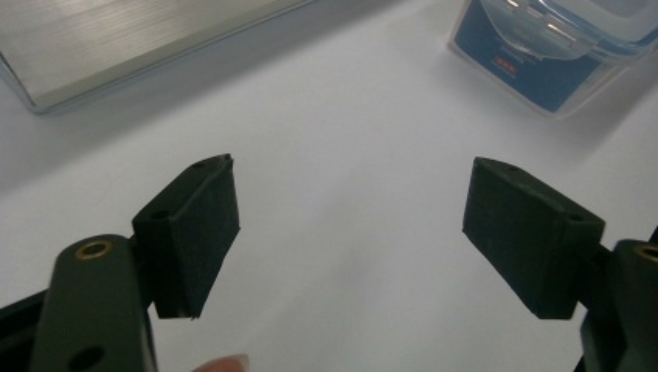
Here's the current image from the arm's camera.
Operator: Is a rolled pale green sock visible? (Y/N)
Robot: N.
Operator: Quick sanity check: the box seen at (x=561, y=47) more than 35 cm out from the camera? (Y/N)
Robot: N.
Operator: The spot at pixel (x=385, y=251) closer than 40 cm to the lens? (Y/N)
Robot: Y.
